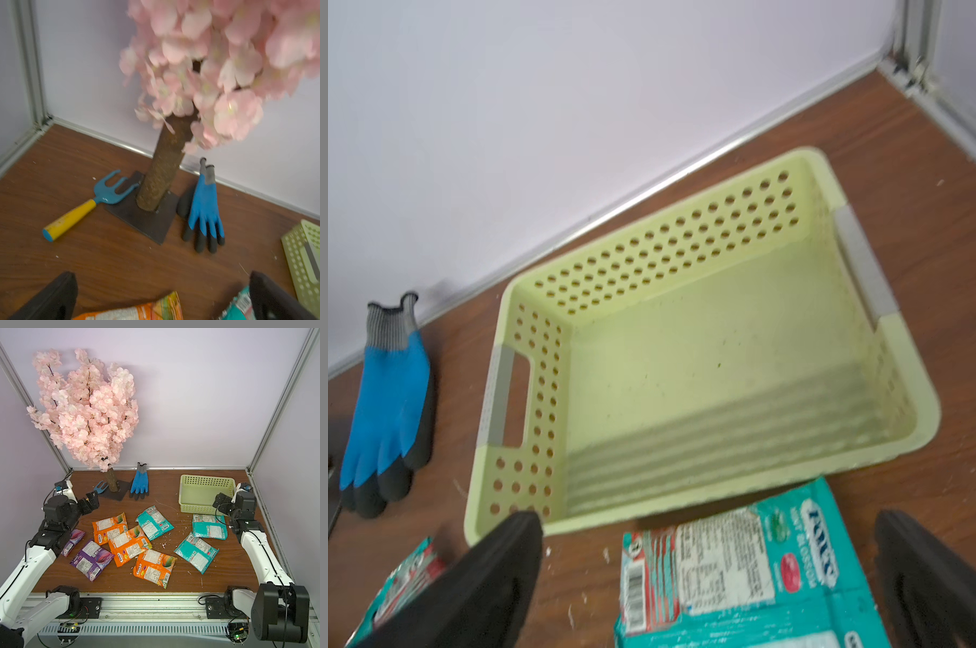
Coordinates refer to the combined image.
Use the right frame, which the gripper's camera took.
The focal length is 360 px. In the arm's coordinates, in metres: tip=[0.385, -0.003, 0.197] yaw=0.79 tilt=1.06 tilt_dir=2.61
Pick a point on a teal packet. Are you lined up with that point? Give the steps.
Teal packet: pixel (747, 566)
Where the gripper would land if lowered vertically: (798, 552)
Gap right in the image ≈ -0.032 m
Gap up in the image ≈ -0.008 m
Image right, in the arm's axes = (cos(yaw), sin(yaw)) = (cos(0.79), sin(0.79)) = (0.704, 0.710)
Image up, in the arm's axes = (-sin(yaw), cos(yaw)) = (-0.710, 0.704)
Move = gap right * image right + gap up * image up = -0.032 * (0.704, 0.710) + (-0.008) * (-0.710, 0.704) = (-0.017, -0.028) m
New position = tip + move = (0.385, -0.003) + (-0.017, -0.028) = (0.368, -0.031) m
Distance to move = sqrt((-0.017)^2 + (-0.028)^2) = 0.033 m
Lined up (within 0.02 m)? 0.033 >= 0.02, so no
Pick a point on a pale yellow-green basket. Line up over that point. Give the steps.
Pale yellow-green basket: pixel (719, 347)
Where the gripper would land if lowered vertically: (798, 552)
Gap right in the image ≈ -0.051 m
Gap up in the image ≈ 0.149 m
Image right, in the arm's axes = (cos(yaw), sin(yaw)) = (cos(0.79), sin(0.79)) = (0.704, 0.710)
Image up, in the arm's axes = (-sin(yaw), cos(yaw)) = (-0.710, 0.704)
Move = gap right * image right + gap up * image up = -0.051 * (0.704, 0.710) + 0.149 * (-0.710, 0.704) = (-0.142, 0.069) m
New position = tip + move = (0.385, -0.003) + (-0.142, 0.069) = (0.243, 0.066) m
Distance to move = sqrt((-0.142)^2 + 0.069^2) = 0.158 m
Lined up before the move (within 0.02 m)? 0.158 >= 0.02, so no
